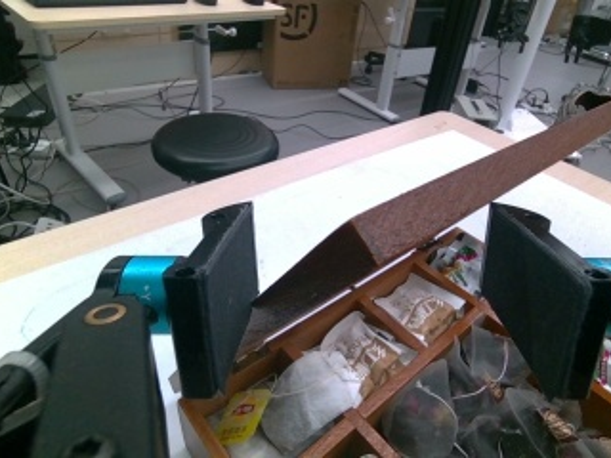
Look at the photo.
[request] Need depth of the surface at (235, 142) from the camera.
[reply] Around 1.040 m.
[request] Estimate depth: the surface at (224, 96).
[reply] I'd estimate 2.391 m.
[request] Going by depth from the camera, is the surface at (105, 84) the nearer one relative to the surface at (293, 128)?
[reply] yes
